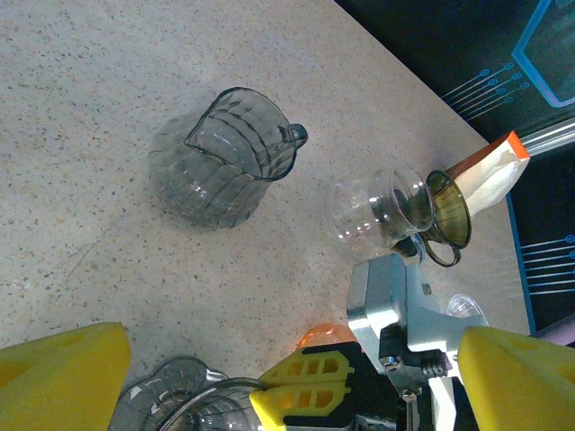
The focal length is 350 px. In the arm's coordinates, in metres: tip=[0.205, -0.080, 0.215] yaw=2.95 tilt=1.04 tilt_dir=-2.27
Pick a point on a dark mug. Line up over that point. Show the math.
Dark mug: at (455, 228)
Going straight down, the gripper lands at: (104, 348)
Gap right in the image ≈ 0.398 m
Gap up in the image ≈ 0.160 m
Image right, in the arm's axes = (cos(yaw), sin(yaw)) = (cos(2.95), sin(2.95)) = (-0.982, 0.190)
Image up, in the arm's axes = (-sin(yaw), cos(yaw)) = (-0.190, -0.982)
Move = gap right * image right + gap up * image up = 0.398 * (-0.982, 0.190) + 0.160 * (-0.190, -0.982) = (-0.421, -0.082) m
Goal = tip + move = (0.205, -0.080) + (-0.421, -0.082) = (-0.216, -0.162) m
Length of the move = sqrt((-0.421)^2 + (-0.082)^2) = 0.429 m
Lined up before the move (within 0.02 m)? 0.429 >= 0.02, so no
